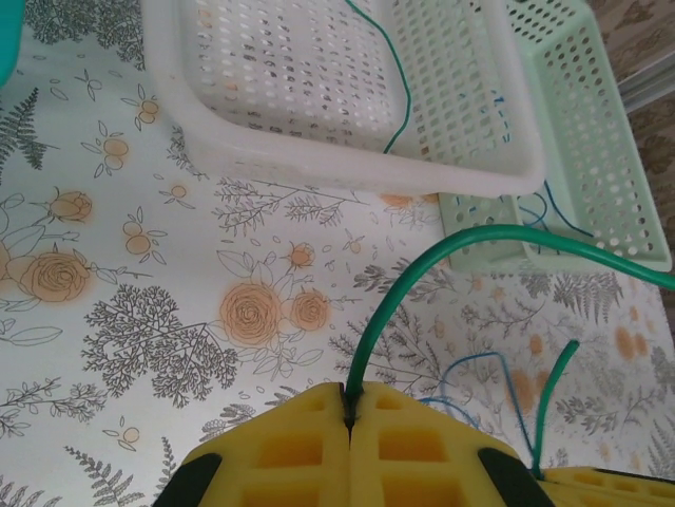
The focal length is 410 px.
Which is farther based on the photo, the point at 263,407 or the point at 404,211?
the point at 404,211

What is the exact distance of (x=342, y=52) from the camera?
0.360m

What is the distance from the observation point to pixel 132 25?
26.9cm

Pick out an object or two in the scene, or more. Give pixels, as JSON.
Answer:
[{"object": "green cable", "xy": [443, 251]}]

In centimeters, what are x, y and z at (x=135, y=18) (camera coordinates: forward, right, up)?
(27.2, -13.8, 15.7)

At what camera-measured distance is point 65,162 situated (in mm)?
227

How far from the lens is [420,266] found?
92mm

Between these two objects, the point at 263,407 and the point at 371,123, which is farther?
the point at 371,123

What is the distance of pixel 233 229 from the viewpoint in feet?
0.881

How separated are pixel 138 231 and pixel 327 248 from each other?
0.126m

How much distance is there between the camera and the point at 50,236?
8.41 inches

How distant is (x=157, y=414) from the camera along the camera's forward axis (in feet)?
0.714

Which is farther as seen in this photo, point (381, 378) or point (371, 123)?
point (371, 123)

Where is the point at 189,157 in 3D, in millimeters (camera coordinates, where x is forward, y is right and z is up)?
(250, -93, 59)

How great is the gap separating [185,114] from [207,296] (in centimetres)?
12.2

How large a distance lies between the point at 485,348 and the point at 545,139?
12.00 inches

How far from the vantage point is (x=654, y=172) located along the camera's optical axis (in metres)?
0.659

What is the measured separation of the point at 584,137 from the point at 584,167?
3.7cm
